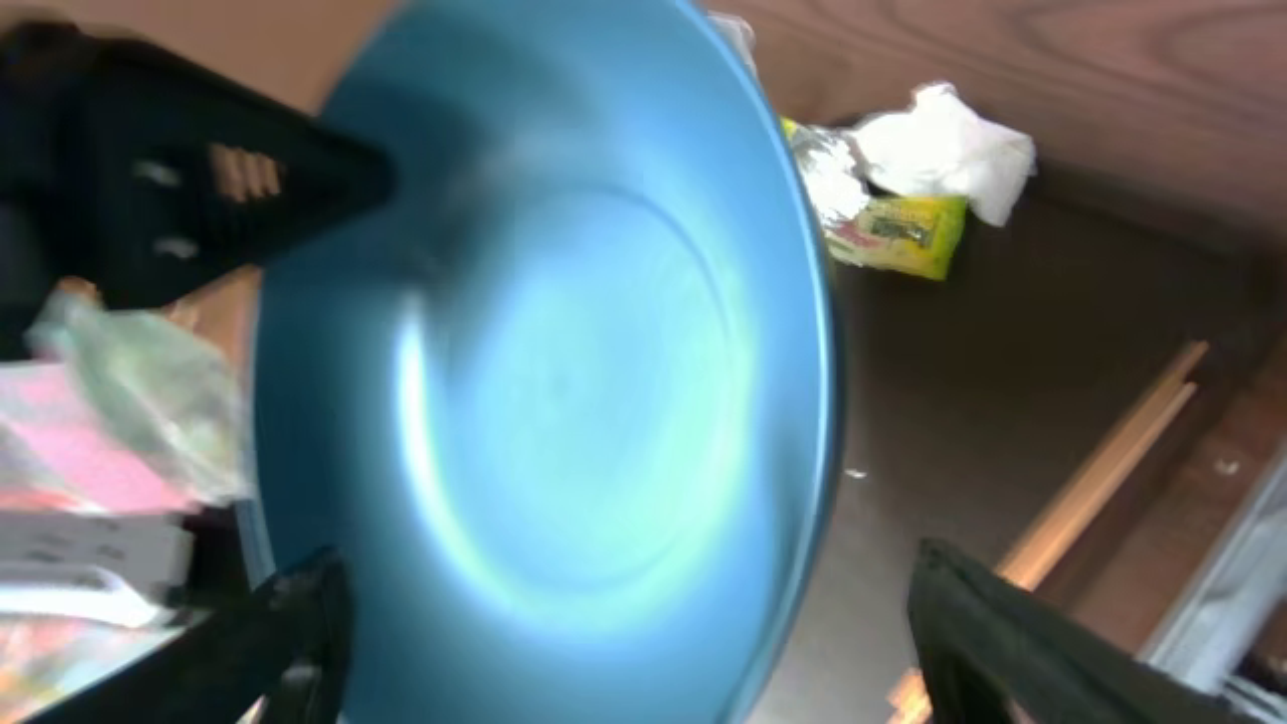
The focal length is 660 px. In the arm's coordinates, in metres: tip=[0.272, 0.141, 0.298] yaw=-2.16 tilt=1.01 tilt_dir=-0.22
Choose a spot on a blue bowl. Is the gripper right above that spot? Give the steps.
Blue bowl: pixel (547, 350)
Going straight down, the gripper lands at: (741, 624)
Offset right in the picture ≈ -0.048 m
Offset up in the picture ≈ 0.070 m
Picture right, in the arm's axes = (cos(yaw), sin(yaw)) = (cos(-2.16), sin(-2.16)) = (-0.556, -0.831)
Picture up, in the arm's axes = (-sin(yaw), cos(yaw)) = (0.831, -0.556)
Move = offset right × picture right + offset up × picture up = -0.048 × (-0.556, -0.831) + 0.070 × (0.831, -0.556) = (0.085, 0.001) m
Target = tip + move = (0.272, 0.141) + (0.085, 0.001) = (0.357, 0.142) m
Distance to move = √(0.085² + 0.001²) = 0.085 m
Lined up (within 0.02 m)? 0.085 ≥ 0.02, so no
